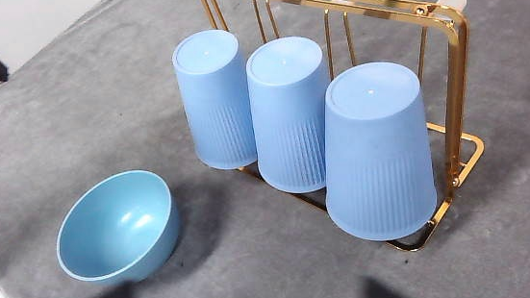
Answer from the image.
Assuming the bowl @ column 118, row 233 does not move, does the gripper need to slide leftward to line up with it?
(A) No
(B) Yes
B
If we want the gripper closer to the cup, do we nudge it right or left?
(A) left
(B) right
A
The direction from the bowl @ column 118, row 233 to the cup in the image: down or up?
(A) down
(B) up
B
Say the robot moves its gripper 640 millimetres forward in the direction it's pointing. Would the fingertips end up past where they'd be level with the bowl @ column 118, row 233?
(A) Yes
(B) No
A
